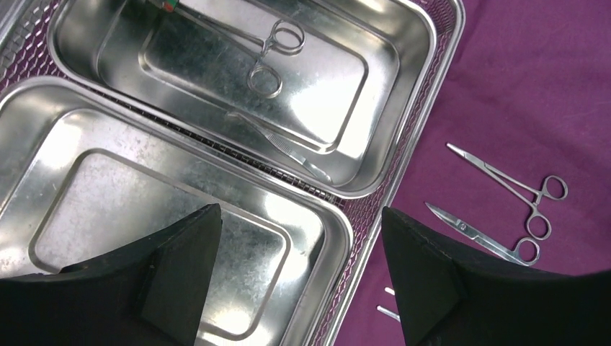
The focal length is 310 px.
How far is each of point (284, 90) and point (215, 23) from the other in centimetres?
7.7

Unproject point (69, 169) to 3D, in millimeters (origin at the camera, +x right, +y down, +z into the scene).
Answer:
(-174, -5, 227)

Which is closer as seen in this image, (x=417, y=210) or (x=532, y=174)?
(x=417, y=210)

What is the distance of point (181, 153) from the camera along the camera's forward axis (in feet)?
0.800

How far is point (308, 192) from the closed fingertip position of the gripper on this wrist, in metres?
0.068

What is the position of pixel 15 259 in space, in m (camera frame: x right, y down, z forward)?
(-0.205, 0.059, 0.218)

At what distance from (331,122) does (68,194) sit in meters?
0.211

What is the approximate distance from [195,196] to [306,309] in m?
0.125

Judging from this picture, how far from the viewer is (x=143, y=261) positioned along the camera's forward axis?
0.080 meters

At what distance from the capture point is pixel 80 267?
2.97 inches

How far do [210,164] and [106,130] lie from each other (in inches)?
3.16

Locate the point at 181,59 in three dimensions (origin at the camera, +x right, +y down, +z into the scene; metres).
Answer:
(-0.099, -0.093, 0.248)

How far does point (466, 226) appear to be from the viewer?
0.291 metres

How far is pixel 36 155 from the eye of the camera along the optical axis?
0.728ft

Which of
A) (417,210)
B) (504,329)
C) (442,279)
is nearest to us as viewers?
(504,329)

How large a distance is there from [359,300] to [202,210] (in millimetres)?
189

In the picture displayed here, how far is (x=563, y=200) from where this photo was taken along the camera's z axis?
31.2cm

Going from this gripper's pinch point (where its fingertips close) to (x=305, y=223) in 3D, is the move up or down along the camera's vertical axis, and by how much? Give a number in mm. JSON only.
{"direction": "down", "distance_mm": 22}

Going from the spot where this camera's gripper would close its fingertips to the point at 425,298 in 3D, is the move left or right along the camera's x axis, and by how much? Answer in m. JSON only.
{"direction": "right", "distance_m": 0.040}

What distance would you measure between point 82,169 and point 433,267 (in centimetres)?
24.8

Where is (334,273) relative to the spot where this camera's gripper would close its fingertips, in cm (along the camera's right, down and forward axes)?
(2.3, 5.2, 7.0)

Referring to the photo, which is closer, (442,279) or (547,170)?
(442,279)

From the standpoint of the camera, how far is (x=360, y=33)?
0.906 ft

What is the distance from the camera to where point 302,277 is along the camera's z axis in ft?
0.848

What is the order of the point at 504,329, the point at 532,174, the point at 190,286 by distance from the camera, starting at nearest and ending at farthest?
the point at 504,329, the point at 190,286, the point at 532,174

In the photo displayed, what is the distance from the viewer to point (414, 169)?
0.935 feet

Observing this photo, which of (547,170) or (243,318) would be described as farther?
(547,170)
